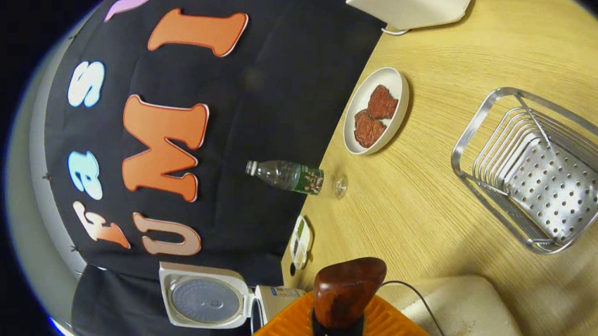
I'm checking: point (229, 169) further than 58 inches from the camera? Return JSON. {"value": false}
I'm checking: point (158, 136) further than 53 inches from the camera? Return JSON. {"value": false}
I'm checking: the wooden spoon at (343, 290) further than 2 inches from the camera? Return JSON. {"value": true}
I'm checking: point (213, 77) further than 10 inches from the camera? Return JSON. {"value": true}
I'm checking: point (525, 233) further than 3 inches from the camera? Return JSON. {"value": true}
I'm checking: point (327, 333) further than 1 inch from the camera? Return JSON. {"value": true}
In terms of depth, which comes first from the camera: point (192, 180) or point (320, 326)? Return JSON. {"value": "point (320, 326)"}
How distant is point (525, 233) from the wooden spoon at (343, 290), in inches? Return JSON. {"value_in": 7.1}
